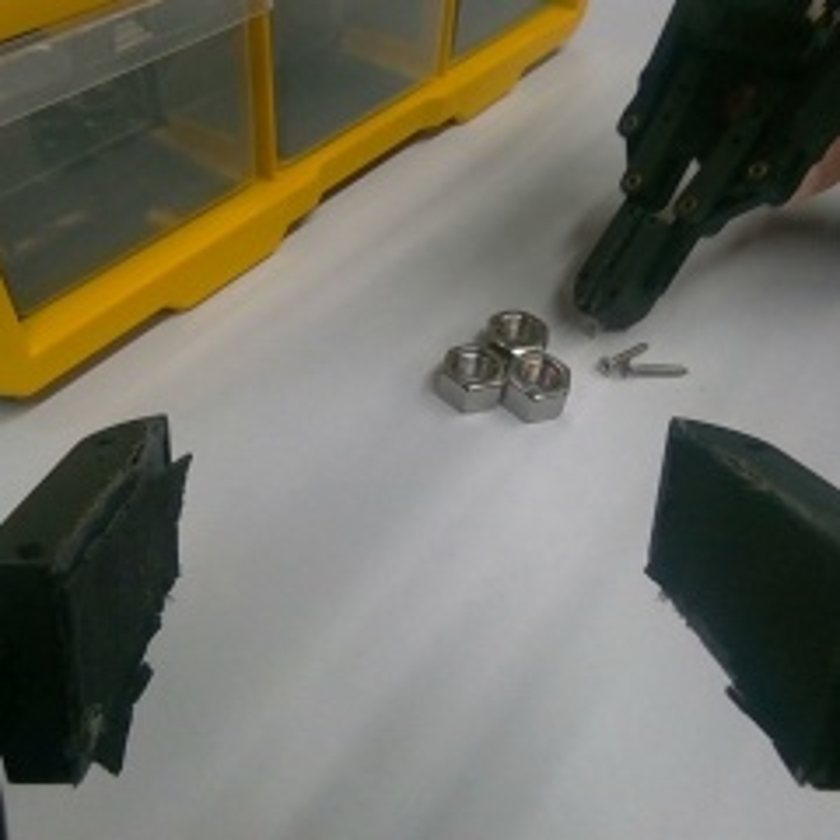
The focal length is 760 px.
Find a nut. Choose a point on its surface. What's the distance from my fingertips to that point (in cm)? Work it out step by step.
Where the fingertips would meet: pixel (414, 471), depth: about 11.4 cm
Nut: pixel (470, 376), depth: about 26.1 cm
Forward = object depth - fingertip depth = 26.1 - 11.4 = 14.7 cm
Right of the fingertips: about 3.2 cm
Down from the fingertips: about -2.3 cm
Straight-line distance = sqrt(forward^2 + right^2 + down^2) = sqrt(14.7^2 + 3.2^2 + (-2.3)^2) = 15.2 cm
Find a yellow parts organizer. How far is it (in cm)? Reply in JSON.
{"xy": [78, 148], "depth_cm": 22.7}
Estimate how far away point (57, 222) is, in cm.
23.4
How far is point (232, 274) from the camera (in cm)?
29.3
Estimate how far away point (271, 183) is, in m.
0.299
